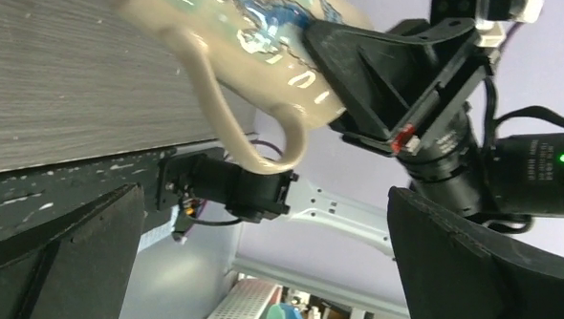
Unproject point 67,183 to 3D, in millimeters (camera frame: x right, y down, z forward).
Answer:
(-195, 22, 370)

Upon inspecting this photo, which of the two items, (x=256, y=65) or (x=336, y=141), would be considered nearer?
(x=256, y=65)

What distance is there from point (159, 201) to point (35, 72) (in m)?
0.258

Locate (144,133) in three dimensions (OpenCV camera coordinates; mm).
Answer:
(-160, -31, 476)

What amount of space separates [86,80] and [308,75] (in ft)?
0.767

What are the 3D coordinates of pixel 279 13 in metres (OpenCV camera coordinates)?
(-0.001, -0.076, 0.212)

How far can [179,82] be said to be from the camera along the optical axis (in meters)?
0.527

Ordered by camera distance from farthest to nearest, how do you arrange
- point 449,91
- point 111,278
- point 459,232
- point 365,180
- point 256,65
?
point 365,180 > point 449,91 > point 256,65 > point 111,278 > point 459,232

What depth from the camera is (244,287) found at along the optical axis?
0.969 metres

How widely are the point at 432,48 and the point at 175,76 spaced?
0.347m

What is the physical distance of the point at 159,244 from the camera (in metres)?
0.574

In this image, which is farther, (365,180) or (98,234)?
(365,180)

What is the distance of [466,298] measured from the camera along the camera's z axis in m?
0.092

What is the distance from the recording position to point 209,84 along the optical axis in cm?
21.0

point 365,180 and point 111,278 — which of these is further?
point 365,180

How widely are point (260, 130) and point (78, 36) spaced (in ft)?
1.944

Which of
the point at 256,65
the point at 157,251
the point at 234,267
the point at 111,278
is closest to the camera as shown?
the point at 111,278

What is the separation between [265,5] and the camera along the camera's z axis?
0.207 m

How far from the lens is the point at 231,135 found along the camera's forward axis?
0.712ft

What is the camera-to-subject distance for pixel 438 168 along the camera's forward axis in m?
0.293

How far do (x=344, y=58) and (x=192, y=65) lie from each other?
0.085 metres

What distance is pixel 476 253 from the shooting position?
0.088 m
